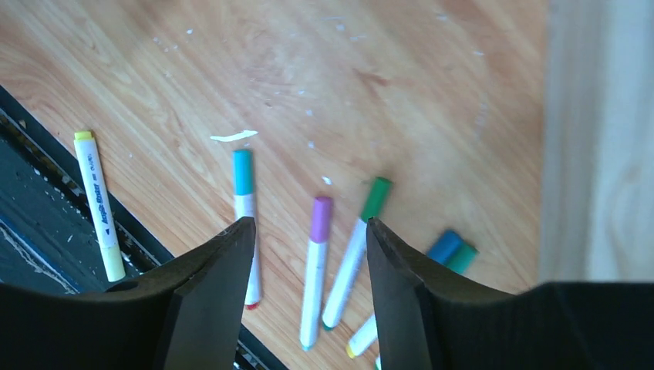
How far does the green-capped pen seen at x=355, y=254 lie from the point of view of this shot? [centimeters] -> 22.7
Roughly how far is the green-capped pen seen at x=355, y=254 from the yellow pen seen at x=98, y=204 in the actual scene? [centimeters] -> 20.0
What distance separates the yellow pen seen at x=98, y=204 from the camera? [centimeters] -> 25.4
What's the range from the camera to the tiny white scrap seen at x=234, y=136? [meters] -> 0.230
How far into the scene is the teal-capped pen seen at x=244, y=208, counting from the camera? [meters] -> 0.240
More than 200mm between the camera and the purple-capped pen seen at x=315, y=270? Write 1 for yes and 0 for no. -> 1
